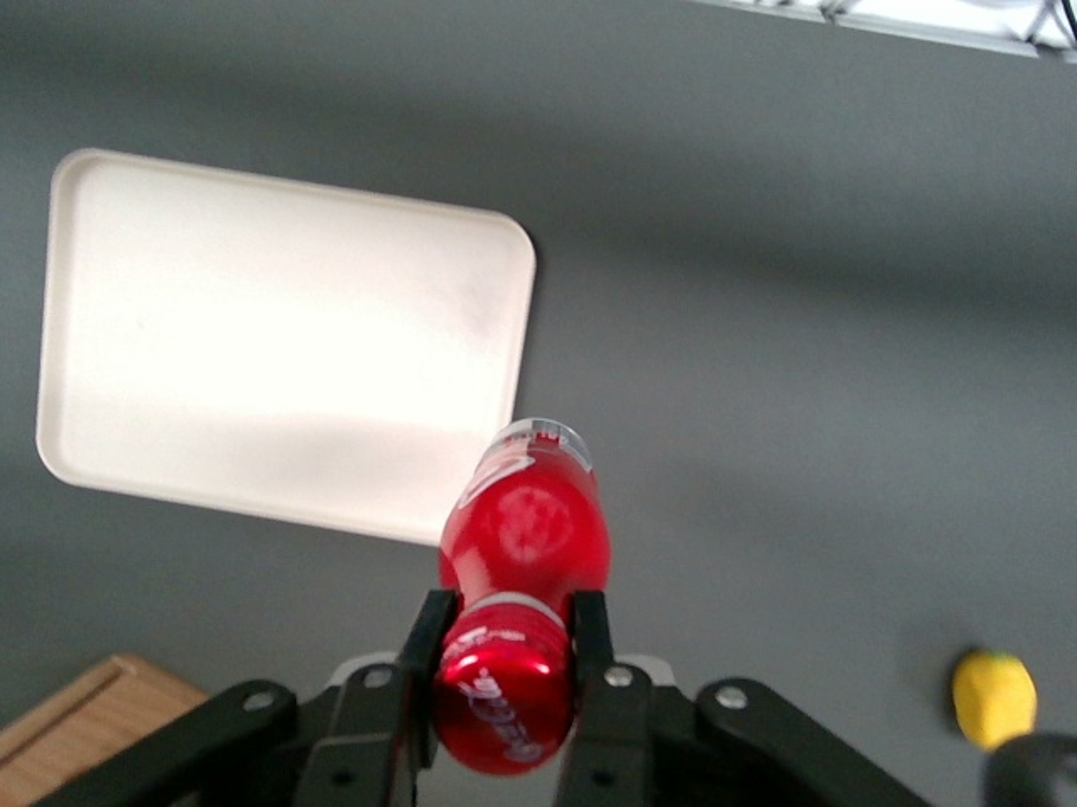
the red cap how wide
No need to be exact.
25 millimetres
